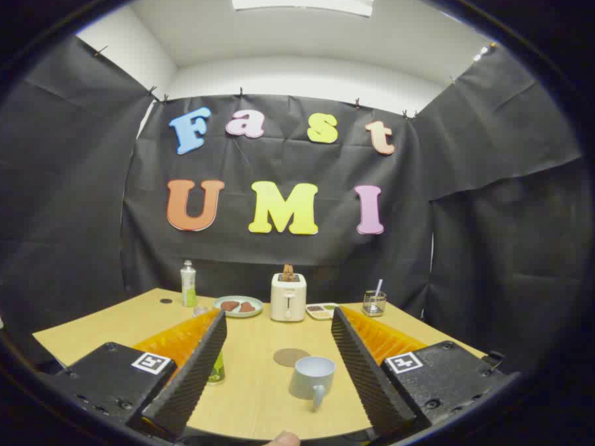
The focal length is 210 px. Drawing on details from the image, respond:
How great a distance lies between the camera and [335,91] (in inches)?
48.95

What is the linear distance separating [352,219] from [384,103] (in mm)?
1132

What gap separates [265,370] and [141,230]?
37.56 inches

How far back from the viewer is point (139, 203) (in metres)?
0.883

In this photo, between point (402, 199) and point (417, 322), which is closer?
point (417, 322)

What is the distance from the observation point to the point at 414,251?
1.082 metres

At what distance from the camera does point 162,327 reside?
46.0 centimetres

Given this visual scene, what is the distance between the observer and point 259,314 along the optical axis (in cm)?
73.4

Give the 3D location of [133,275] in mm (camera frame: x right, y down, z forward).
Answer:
(-861, 320, 839)

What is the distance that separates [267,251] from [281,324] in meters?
0.438

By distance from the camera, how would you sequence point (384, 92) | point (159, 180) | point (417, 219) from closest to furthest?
point (159, 180)
point (417, 219)
point (384, 92)

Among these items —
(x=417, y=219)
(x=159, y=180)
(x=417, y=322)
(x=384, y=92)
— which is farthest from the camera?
(x=384, y=92)

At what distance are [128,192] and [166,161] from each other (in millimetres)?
299

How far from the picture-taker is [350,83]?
1.278m

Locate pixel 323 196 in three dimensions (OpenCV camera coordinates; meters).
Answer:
(0.137, -0.160, 1.087)

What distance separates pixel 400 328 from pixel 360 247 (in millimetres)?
556

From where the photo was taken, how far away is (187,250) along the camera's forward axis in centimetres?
93.8

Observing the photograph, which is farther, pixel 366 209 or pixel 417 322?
pixel 366 209

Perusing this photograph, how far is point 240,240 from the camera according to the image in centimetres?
99.3

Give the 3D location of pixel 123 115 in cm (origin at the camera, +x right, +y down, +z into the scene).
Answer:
(-97.6, -72.7, 72.5)

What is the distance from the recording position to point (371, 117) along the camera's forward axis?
123.4 cm

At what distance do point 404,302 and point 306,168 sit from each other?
3.402ft
